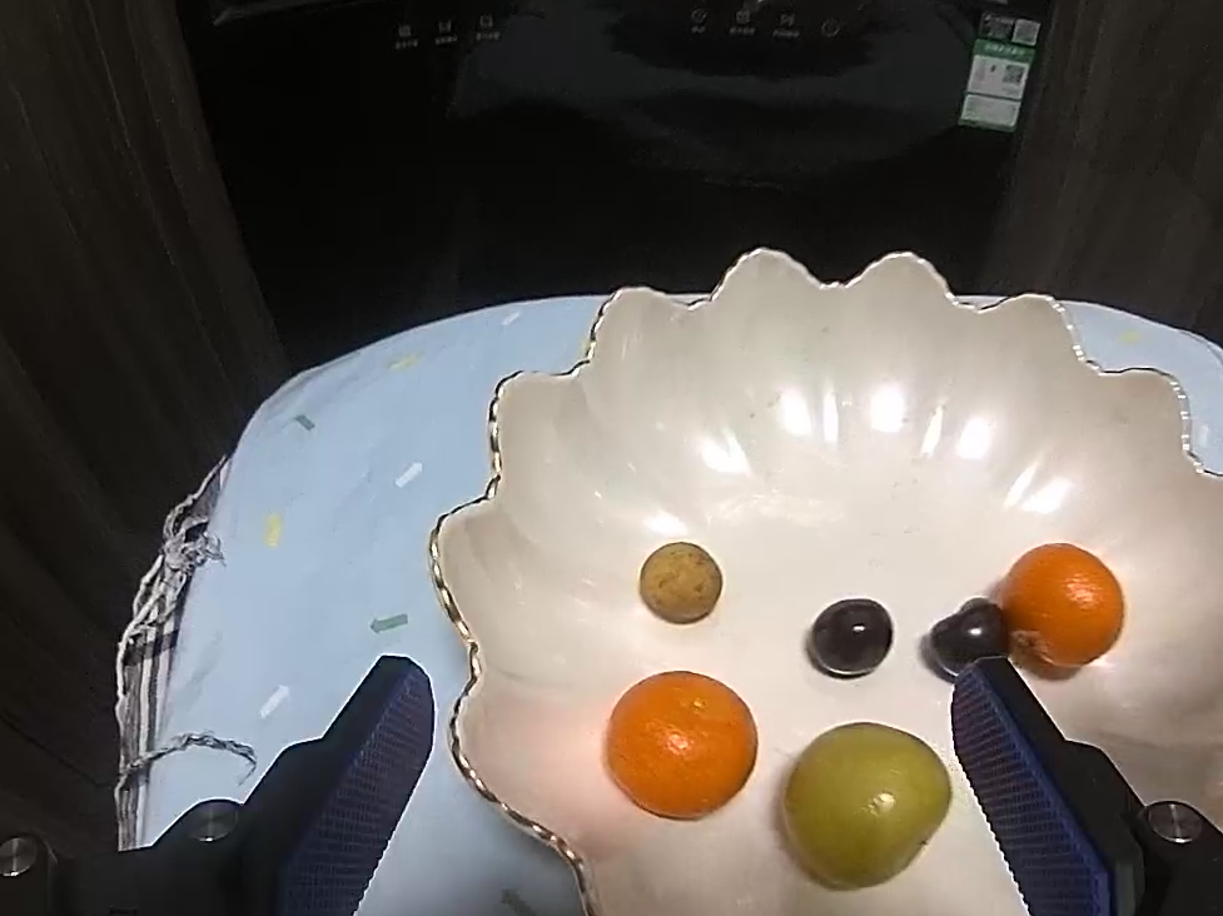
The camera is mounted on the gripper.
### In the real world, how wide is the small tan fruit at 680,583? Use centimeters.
2.8 centimeters

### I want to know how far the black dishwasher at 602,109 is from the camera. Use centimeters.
46.8 centimeters

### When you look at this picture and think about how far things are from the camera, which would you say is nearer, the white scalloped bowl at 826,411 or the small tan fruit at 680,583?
the small tan fruit

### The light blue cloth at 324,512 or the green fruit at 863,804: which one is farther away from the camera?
the light blue cloth

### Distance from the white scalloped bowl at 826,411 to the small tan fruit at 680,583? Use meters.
0.106 meters

